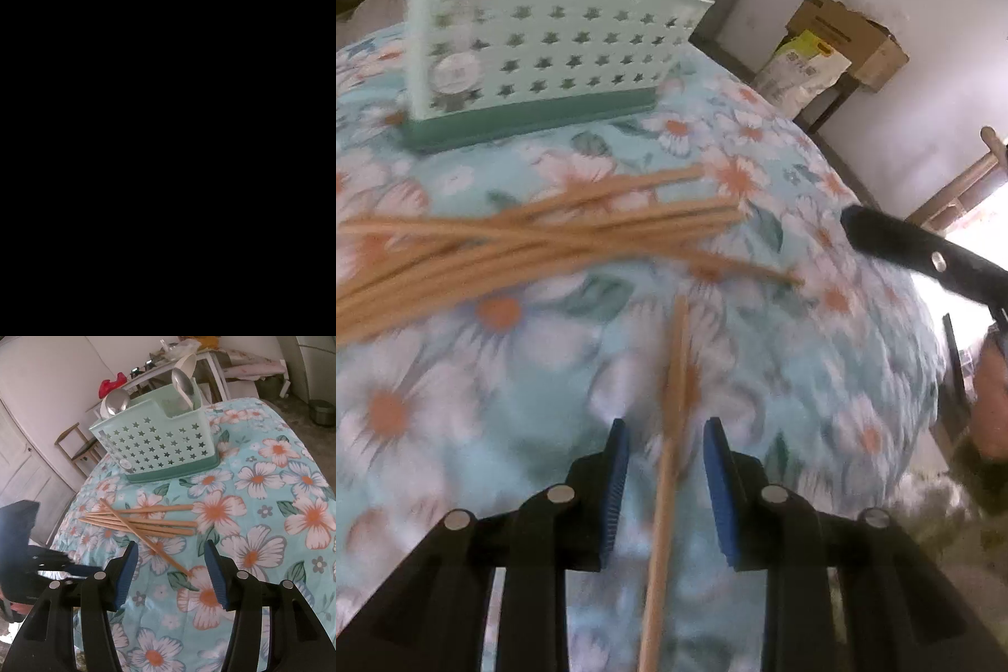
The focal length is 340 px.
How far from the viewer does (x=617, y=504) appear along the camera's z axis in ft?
0.284

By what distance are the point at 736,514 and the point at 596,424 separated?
0.061 m

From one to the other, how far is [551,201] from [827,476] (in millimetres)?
181

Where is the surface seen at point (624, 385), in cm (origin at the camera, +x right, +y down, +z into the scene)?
(-1.7, 1.8, 12.4)

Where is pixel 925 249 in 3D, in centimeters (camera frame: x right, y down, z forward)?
(9.7, -3.4, 10.2)

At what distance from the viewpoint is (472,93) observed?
0.381ft

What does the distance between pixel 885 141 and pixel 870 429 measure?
5.523 feet

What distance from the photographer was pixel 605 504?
75mm

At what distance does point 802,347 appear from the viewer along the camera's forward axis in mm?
167

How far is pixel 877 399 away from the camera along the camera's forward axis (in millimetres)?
177

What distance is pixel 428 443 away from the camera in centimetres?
8.7

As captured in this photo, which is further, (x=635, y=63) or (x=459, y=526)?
(x=635, y=63)

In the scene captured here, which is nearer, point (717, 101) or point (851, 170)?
point (717, 101)

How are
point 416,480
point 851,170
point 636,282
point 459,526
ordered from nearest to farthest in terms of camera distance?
point 459,526 → point 416,480 → point 636,282 → point 851,170

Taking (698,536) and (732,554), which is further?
(698,536)

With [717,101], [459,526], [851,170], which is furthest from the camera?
[851,170]

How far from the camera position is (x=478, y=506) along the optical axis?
0.285 ft

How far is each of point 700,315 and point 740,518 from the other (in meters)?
0.094

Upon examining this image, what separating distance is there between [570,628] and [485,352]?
103 millimetres

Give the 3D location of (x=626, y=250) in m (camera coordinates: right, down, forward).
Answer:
(-0.020, -0.037, 0.145)

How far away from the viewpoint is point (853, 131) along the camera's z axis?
4.265 ft

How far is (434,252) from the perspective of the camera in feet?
0.357
